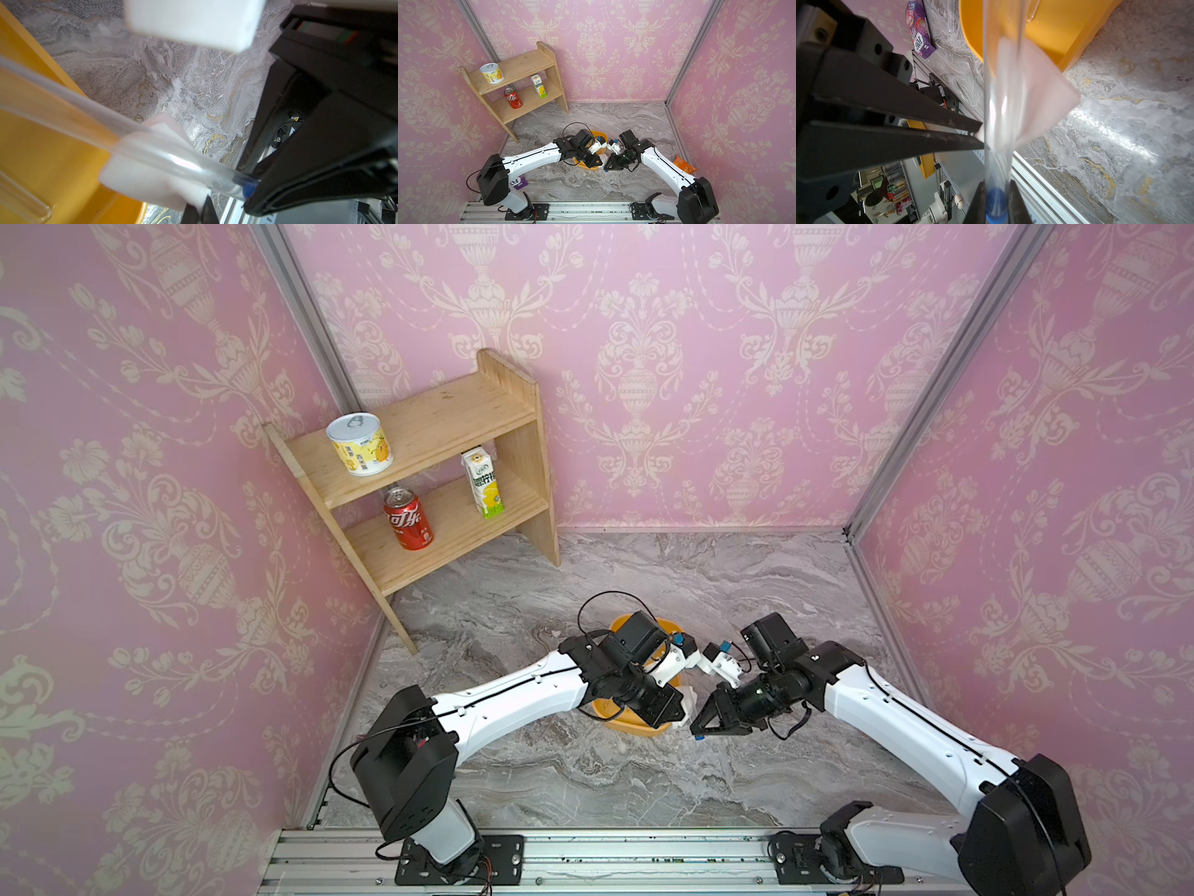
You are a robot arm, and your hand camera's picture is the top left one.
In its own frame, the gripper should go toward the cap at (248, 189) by three centimetres right and one centimetre up.
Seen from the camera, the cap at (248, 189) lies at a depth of ten centimetres.
